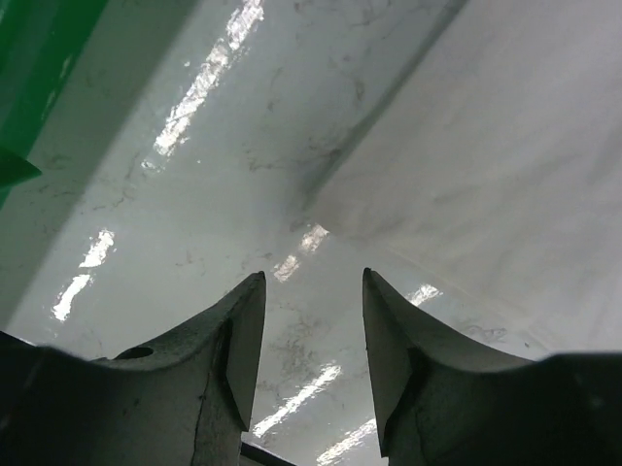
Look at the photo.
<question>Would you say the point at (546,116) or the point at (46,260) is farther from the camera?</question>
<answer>The point at (46,260)</answer>
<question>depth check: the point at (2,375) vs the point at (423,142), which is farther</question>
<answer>The point at (423,142)</answer>
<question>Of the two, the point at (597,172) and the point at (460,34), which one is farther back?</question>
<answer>The point at (597,172)</answer>
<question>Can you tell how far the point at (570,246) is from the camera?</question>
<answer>17.2 cm</answer>
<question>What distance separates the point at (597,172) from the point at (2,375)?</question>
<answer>19.2 cm</answer>
